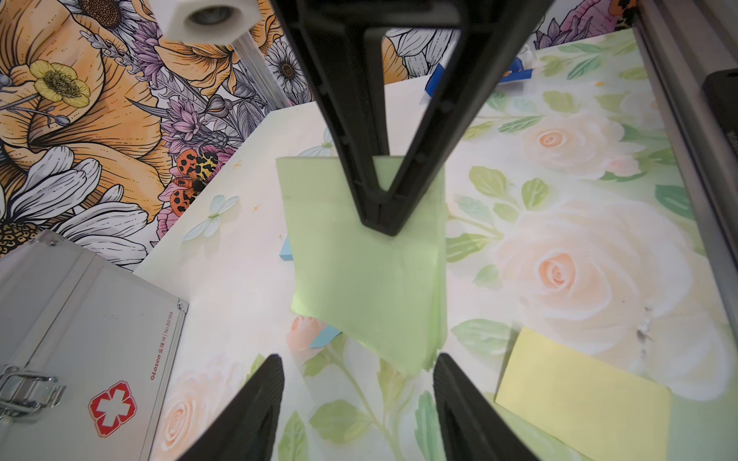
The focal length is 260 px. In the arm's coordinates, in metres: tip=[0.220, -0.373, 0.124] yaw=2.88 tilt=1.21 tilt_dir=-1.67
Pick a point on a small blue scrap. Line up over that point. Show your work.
Small blue scrap: at (283, 253)
Going straight down, the gripper lands at: (428, 413)
Gap right in the picture ≈ -0.158 m
Gap up in the picture ≈ 0.164 m
Picture right, in the arm's axes = (cos(yaw), sin(yaw)) = (cos(2.88), sin(2.88)) = (-0.966, 0.259)
Picture up, in the arm's axes = (-sin(yaw), cos(yaw)) = (-0.259, -0.966)
Move = gap right × picture right + gap up × picture up = -0.158 × (-0.966, 0.259) + 0.164 × (-0.259, -0.966) = (0.110, -0.199) m
Target = tip + move = (0.220, -0.373) + (0.110, -0.199) = (0.330, -0.572) m
Length of the move = √(0.110² + (-0.199)²) = 0.227 m
Lined up before the move (within 0.02 m)? 0.227 ≥ 0.02, so no
